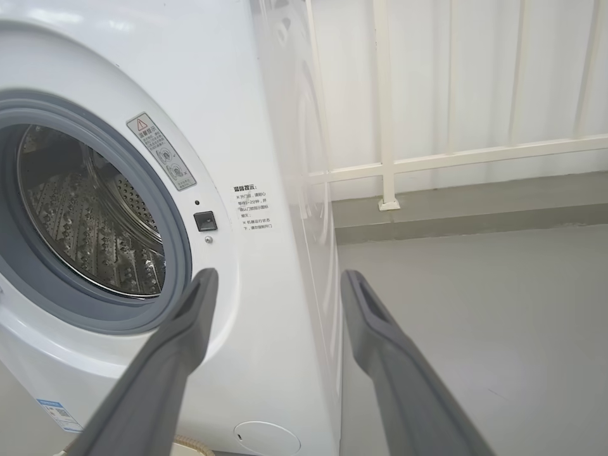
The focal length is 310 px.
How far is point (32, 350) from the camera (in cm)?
48.8
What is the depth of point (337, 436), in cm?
45.4
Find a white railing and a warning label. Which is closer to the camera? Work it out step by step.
White railing: at (536, 147), depth ≈ 90.9 cm
Warning label: at (142, 125), depth ≈ 28.7 cm
Depths: 28.7 < 90.9
Closer to the camera: warning label
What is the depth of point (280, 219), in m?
0.284
